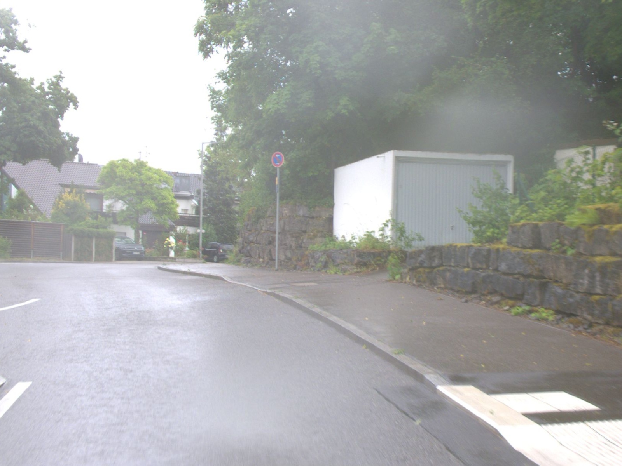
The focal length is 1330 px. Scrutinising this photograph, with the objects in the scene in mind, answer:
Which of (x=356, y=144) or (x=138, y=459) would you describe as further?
(x=356, y=144)

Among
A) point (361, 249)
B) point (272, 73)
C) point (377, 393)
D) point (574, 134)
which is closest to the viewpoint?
point (377, 393)

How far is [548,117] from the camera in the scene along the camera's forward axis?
3760cm

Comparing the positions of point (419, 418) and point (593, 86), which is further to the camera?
point (593, 86)

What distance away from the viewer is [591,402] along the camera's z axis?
952 cm

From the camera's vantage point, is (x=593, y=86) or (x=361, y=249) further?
(x=593, y=86)

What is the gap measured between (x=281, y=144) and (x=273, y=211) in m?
3.04

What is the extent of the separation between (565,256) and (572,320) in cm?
150

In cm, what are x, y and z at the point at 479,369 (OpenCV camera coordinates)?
(141, 114, 1117)

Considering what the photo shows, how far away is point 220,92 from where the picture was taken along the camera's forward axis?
47.5m

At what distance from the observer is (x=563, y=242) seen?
16.8 metres

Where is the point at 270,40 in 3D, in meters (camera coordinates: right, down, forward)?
(-1.10, -5.19, 36.11)

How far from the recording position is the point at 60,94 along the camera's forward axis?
67011mm

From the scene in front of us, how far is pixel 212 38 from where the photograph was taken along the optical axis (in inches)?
1559

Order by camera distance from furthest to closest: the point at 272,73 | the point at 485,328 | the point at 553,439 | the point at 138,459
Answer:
the point at 272,73
the point at 485,328
the point at 553,439
the point at 138,459

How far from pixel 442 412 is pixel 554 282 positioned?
7.62 metres

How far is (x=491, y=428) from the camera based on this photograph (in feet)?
29.0

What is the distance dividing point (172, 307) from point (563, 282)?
5.62 metres

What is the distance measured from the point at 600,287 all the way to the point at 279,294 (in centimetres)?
734

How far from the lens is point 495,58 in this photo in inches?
1541

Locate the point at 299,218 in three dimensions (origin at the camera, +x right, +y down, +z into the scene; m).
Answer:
(-0.32, -0.40, 37.81)

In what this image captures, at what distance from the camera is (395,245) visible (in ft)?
96.8

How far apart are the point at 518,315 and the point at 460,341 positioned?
3.06 meters
